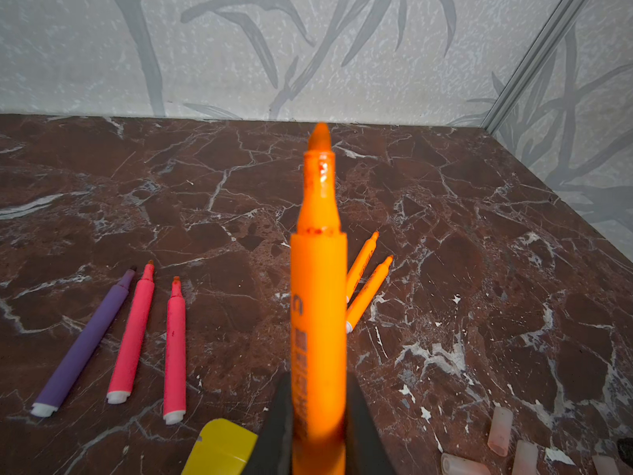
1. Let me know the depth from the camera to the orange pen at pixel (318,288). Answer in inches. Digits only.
2.6
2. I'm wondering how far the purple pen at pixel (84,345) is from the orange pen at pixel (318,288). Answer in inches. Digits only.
10.1
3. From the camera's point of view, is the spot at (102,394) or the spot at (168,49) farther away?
spot at (168,49)
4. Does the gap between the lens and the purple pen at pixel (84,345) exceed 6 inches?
yes
